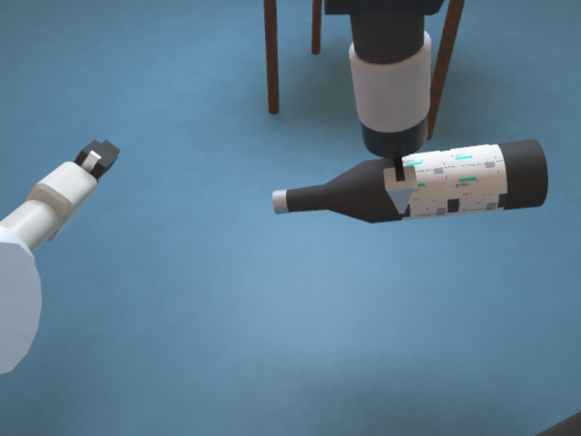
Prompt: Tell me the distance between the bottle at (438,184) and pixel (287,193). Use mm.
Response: 176 millimeters

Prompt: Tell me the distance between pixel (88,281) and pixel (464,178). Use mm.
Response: 604 millimeters

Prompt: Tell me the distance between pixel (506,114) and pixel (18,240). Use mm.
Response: 1104 millimeters

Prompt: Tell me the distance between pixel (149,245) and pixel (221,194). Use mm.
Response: 180 millimeters

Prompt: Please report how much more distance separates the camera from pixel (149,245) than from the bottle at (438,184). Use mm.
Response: 317 millimeters

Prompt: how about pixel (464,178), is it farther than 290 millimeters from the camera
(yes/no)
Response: yes

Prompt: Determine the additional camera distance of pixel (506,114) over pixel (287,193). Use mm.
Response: 576 millimeters

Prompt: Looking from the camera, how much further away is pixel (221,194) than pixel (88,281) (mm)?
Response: 160 millimeters

